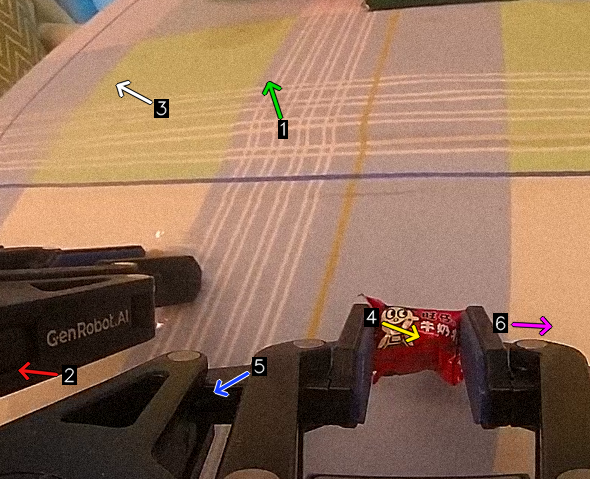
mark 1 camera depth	0.341 metres.
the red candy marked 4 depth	0.133 metres.
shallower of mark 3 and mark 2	Mark 2.
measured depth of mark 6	0.180 metres.
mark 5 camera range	0.091 metres.
